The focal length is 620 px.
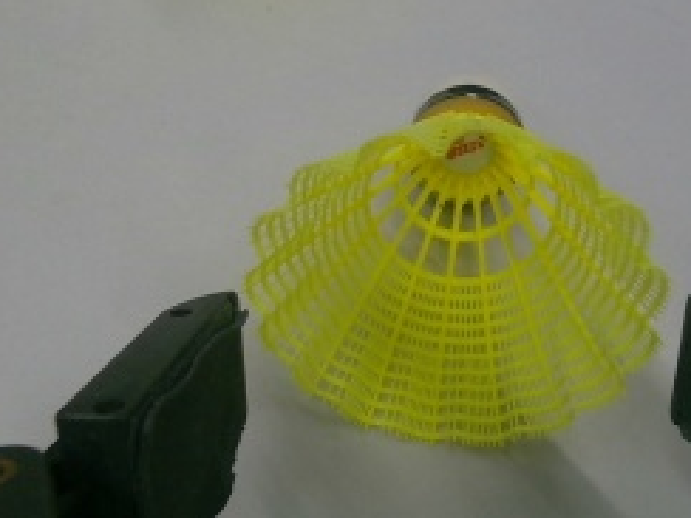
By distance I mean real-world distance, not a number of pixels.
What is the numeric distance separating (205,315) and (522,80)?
132 mm

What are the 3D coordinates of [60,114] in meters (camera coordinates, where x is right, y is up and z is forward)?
(-0.070, 0.036, 0.162)

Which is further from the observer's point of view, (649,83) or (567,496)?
(649,83)

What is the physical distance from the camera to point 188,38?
0.594 feet

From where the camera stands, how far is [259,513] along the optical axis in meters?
0.11

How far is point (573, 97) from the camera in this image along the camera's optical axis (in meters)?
0.17

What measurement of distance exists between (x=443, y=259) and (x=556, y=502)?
0.06 metres

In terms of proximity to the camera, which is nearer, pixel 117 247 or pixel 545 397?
pixel 545 397

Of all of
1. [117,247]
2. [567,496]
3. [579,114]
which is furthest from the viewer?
[579,114]

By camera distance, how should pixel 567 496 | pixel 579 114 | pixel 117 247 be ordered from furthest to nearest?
pixel 579 114 > pixel 117 247 > pixel 567 496

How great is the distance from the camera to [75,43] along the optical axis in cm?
17.7

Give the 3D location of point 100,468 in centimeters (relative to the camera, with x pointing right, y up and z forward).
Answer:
(-2.4, -2.1, 6.3)

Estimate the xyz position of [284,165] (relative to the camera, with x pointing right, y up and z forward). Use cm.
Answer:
(-1.4, 2.3, 15.5)

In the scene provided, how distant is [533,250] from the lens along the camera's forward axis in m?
0.13

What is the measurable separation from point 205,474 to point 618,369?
0.09 metres

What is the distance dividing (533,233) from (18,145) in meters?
0.12

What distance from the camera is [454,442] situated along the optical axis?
11.6 cm

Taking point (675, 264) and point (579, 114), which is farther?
point (579, 114)

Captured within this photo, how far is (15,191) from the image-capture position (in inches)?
5.81

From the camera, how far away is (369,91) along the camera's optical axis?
0.17 meters

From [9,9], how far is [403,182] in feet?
0.41

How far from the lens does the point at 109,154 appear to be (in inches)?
6.10
